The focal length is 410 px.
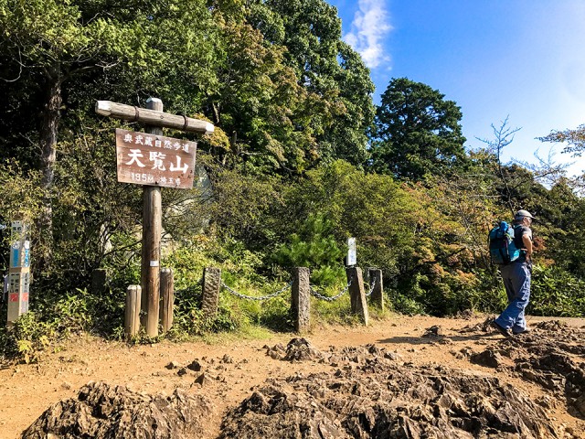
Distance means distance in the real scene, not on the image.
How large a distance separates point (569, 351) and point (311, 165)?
554 inches

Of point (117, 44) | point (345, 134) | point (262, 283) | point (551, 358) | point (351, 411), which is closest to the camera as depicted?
point (351, 411)

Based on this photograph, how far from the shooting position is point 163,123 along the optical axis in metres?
5.97

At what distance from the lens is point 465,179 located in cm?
1218

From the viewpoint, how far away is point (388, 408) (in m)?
2.72

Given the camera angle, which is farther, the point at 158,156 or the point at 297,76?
the point at 297,76

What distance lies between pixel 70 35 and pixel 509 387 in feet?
24.5

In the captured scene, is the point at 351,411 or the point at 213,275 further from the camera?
the point at 213,275

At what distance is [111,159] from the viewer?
6.38 meters

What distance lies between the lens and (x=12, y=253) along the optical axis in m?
5.24

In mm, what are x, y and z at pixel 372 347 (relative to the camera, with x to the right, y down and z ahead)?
(975, 1554, 4969)

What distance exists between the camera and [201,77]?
373 inches

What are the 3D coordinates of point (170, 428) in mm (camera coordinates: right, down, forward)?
(-828, 1417, 2766)

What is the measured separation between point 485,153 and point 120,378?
432 inches

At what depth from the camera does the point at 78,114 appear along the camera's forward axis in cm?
928

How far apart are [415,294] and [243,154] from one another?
7733 mm

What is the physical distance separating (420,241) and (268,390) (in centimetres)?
932

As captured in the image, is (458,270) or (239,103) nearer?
(458,270)

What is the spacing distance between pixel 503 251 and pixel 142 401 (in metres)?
5.03

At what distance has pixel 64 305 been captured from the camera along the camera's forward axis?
5.59m

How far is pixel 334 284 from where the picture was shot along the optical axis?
30.7ft

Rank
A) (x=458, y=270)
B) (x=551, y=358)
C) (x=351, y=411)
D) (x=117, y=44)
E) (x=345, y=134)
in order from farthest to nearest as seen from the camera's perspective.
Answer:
1. (x=345, y=134)
2. (x=458, y=270)
3. (x=117, y=44)
4. (x=551, y=358)
5. (x=351, y=411)

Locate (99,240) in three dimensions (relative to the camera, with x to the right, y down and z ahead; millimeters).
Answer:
(-3108, 331, 6555)
